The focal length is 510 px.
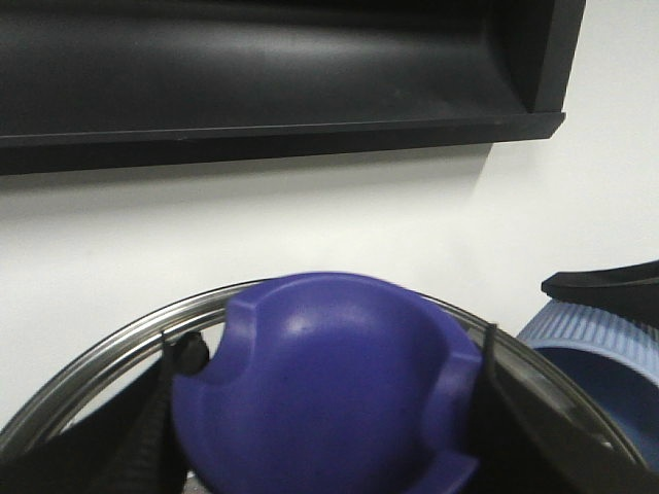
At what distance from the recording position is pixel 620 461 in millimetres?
70

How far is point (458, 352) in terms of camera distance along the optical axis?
10.3 cm

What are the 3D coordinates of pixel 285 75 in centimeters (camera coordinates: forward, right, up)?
(35.7, -3.1, 10.6)

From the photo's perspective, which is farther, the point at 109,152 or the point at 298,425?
the point at 109,152

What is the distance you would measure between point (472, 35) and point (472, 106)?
0.225 ft

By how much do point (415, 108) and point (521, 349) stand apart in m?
0.248

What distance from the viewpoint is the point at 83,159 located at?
291mm

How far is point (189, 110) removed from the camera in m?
0.324

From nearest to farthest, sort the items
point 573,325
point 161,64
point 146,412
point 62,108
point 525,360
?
point 146,412, point 525,360, point 573,325, point 62,108, point 161,64

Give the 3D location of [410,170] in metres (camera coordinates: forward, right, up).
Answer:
(0.475, 0.075, 0.053)

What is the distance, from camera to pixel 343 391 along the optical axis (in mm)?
105

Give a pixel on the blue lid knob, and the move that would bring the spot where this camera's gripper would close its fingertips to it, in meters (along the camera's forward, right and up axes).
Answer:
(330, 382), offset (-0.010, 0.000, 0.001)

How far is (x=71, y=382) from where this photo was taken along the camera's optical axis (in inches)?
5.90

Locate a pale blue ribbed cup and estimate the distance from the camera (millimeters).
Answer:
(608, 351), 207 millimeters

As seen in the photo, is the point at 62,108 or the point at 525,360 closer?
the point at 525,360

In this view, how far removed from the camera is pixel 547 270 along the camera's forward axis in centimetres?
59.9

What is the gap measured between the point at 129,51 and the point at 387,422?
0.293m

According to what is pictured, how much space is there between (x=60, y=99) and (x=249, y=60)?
0.120 meters

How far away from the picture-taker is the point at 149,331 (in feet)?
0.555
